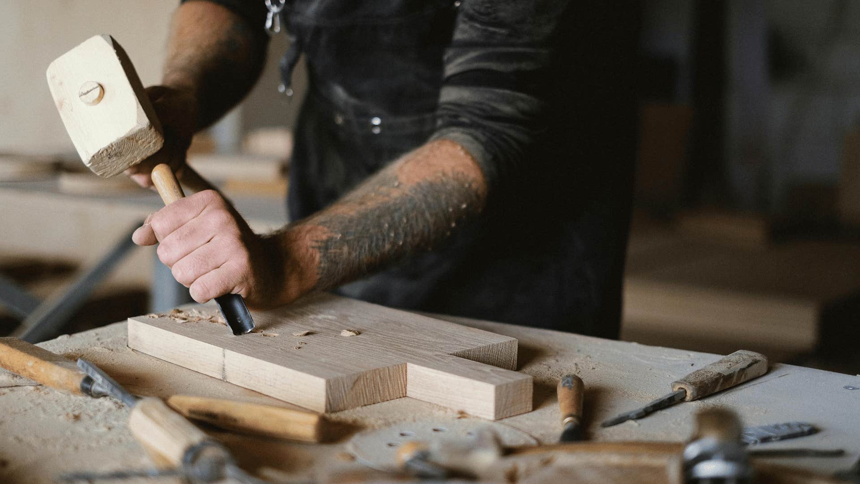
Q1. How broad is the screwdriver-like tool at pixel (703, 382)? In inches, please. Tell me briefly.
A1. About 1.0 inches, judging by the image.

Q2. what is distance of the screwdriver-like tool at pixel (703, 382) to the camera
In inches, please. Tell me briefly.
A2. Estimated at 42.5 inches.

